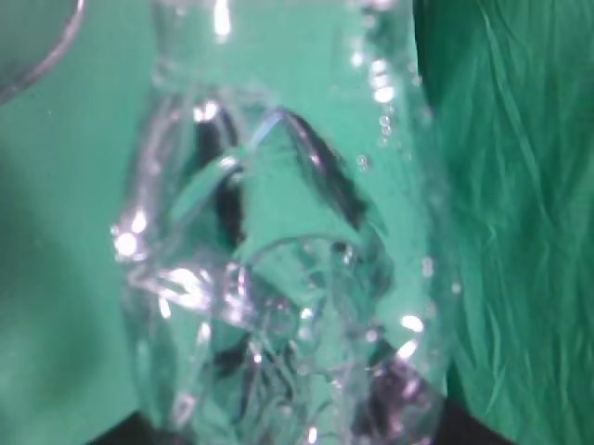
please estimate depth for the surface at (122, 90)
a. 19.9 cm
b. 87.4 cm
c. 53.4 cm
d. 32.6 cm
a

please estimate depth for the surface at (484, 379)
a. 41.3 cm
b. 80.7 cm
a

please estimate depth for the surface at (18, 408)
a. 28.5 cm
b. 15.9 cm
b

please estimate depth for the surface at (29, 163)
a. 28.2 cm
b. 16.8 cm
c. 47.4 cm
b

